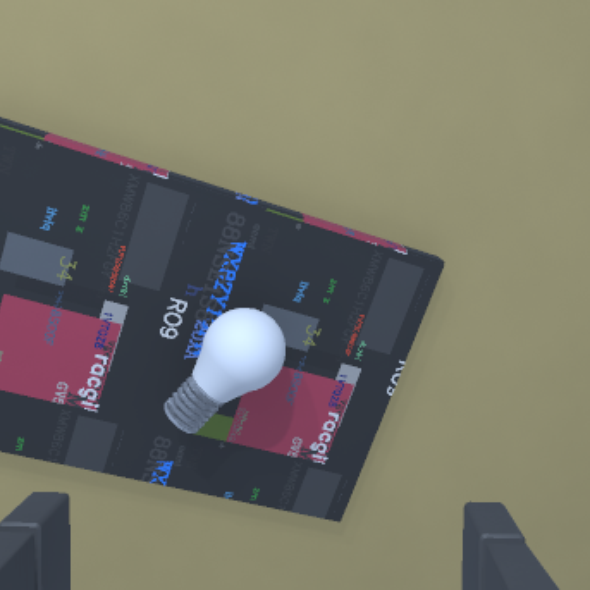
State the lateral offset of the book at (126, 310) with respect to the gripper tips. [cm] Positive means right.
-6.4
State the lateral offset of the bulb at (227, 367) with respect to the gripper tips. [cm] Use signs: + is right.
-2.3
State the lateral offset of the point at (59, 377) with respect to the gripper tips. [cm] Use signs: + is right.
-9.1
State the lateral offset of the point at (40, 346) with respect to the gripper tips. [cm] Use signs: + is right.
-9.6
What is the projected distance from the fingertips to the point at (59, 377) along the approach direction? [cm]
12.7
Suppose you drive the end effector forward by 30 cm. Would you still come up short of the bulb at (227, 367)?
no
